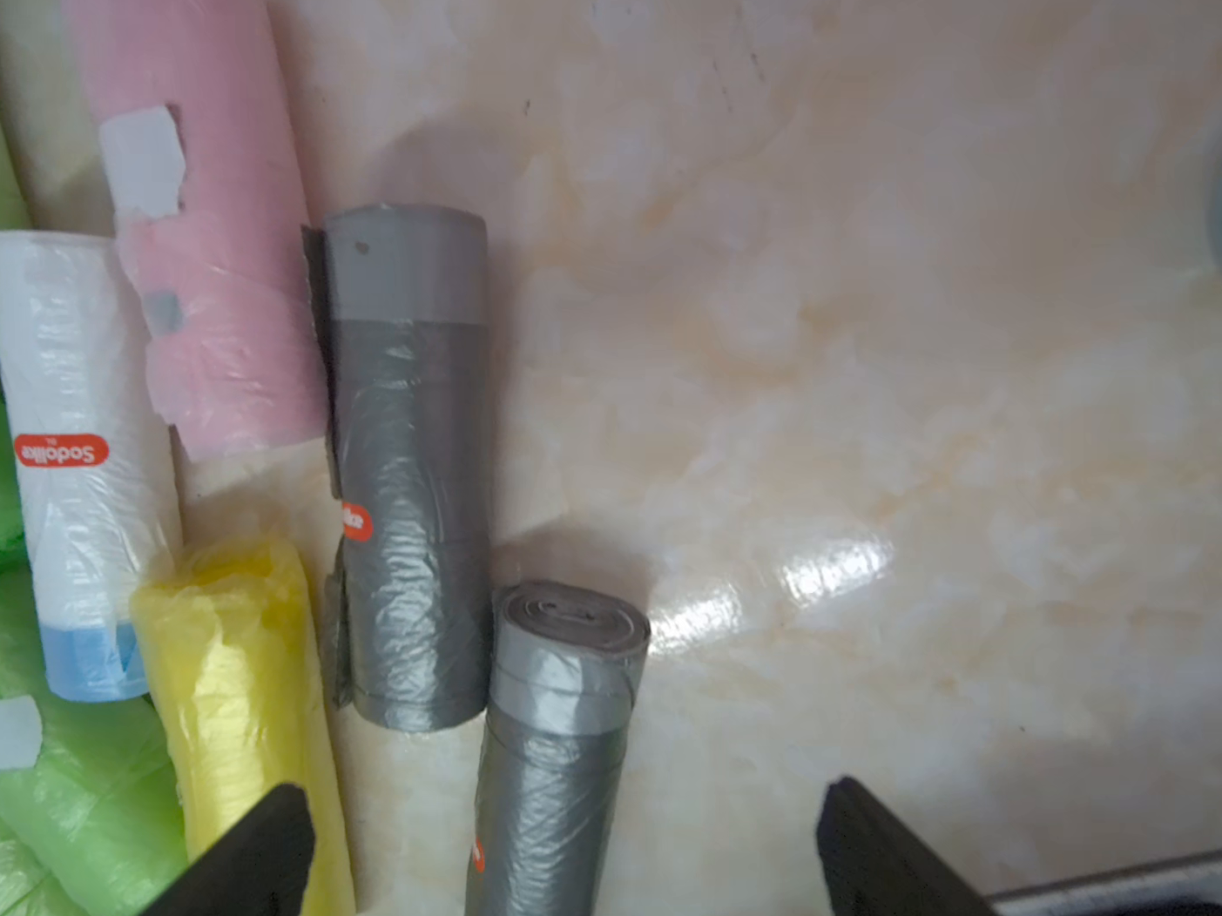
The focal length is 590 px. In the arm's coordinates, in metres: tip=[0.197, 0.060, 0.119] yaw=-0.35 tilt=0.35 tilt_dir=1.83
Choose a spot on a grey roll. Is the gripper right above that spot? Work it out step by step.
Grey roll: at (570, 649)
Spot straight below the gripper: (624, 581)
Gap right in the picture ~ -0.012 m
Gap up in the picture ~ -0.008 m
Picture right, in the arm's axes = (cos(yaw), sin(yaw)) = (cos(-0.35), sin(-0.35)) = (0.939, -0.343)
Picture up, in the arm's axes = (-sin(yaw), cos(yaw)) = (0.343, 0.939)
Move = gap right * picture right + gap up * picture up = -0.012 * (0.939, -0.343) + (-0.008) * (0.343, 0.939) = (-0.014, -0.003) m
New position = tip + move = (0.197, 0.060) + (-0.014, -0.003) = (0.183, 0.057) m
Distance to move = sqrt((-0.014)**2 + (-0.003)**2) = 0.014 m
Lined up (within 0.02 m)? 0.014 < 0.02, so yes
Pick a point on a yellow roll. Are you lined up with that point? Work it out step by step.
Yellow roll: at (227, 646)
Spot straight below the gripper: (624, 581)
Gap right in the picture ~ -0.120 m
Gap up in the picture ~ -0.014 m
Picture right, in the arm's axes = (cos(yaw), sin(yaw)) = (cos(-0.35), sin(-0.35)) = (0.939, -0.343)
Picture up, in the arm's axes = (-sin(yaw), cos(yaw)) = (0.343, 0.939)
Move = gap right * picture right + gap up * picture up = -0.120 * (0.939, -0.343) + (-0.014) * (0.343, 0.939) = (-0.117, 0.028) m
New position = tip + move = (0.197, 0.060) + (-0.117, 0.028) = (0.080, 0.088) m
Distance to move = sqrt((-0.117)**2 + 0.028**2) = 0.120 m
Lined up (within 0.02 m)? 0.120 >= 0.02, so no
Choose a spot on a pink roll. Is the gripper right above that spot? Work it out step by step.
Pink roll: at (170, 30)
Spot straight below the gripper: (624, 581)
Gap right in the picture ~ -0.110 m
Gap up in the picture ~ 0.143 m
Picture right, in the arm's axes = (cos(yaw), sin(yaw)) = (cos(-0.35), sin(-0.35)) = (0.939, -0.343)
Picture up, in the arm's axes = (-sin(yaw), cos(yaw)) = (0.343, 0.939)
Move = gap right * picture right + gap up * picture up = -0.110 * (0.939, -0.343) + 0.143 * (0.343, 0.939) = (-0.054, 0.172) m
New position = tip + move = (0.197, 0.060) + (-0.054, 0.172) = (0.143, 0.232) m
Distance to move = sqrt((-0.054)**2 + 0.172**2) = 0.180 m
Lined up (within 0.02 m)? 0.180 >= 0.02, so no
